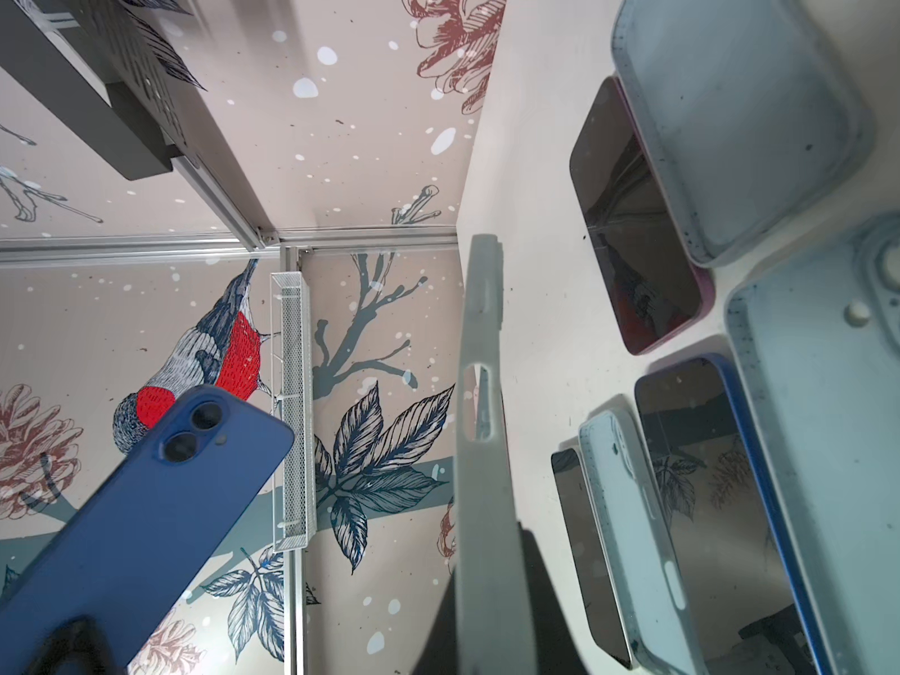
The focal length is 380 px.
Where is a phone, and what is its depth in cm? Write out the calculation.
Pixel: (136, 513)
Endpoints: (78, 511), (180, 596)
Apparent size = sqrt((180 - 78)^2 + (596 - 511)^2) = 133 px
Physical size ≈ 6.6 cm
Distance from the camera = focal length * physical size / apparent size = 380 * 6.6 / 133 = 18.9 cm
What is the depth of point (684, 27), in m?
0.178
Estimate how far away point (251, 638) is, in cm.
66.4
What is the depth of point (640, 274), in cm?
21.7
